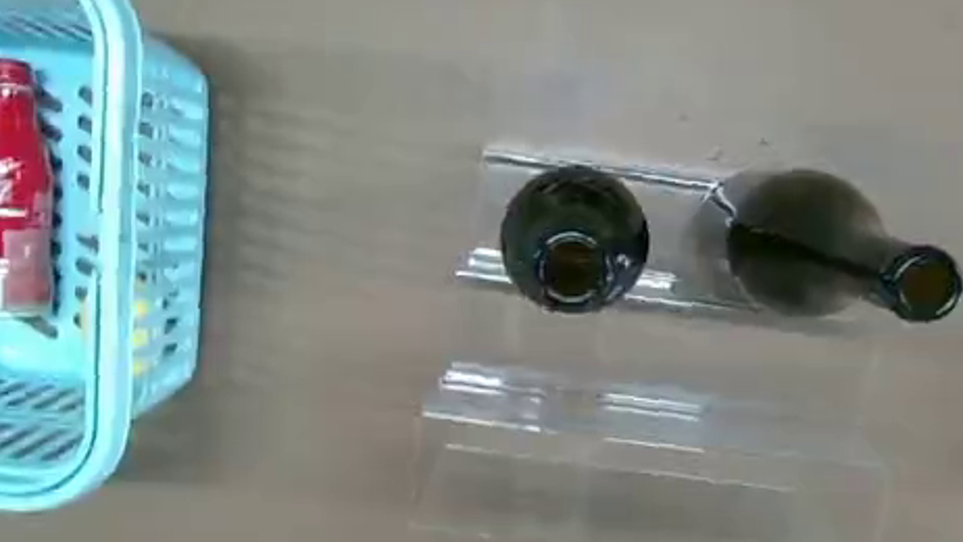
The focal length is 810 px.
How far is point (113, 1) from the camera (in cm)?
42.9
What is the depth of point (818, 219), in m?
0.406
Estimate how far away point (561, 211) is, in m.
0.354
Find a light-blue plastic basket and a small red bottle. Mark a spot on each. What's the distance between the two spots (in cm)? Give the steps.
Light-blue plastic basket: pixel (13, 411), depth: about 56.4 cm
Small red bottle: pixel (9, 194), depth: about 57.4 cm
Gap across the image: about 15.5 cm
Depth gap = 57.4 - 56.4 = 1.0 cm
Total distance = sqrt(gap across the image^2 + depth gap^2) = sqrt(15.5^2 + 1.0^2) = 15.5 cm
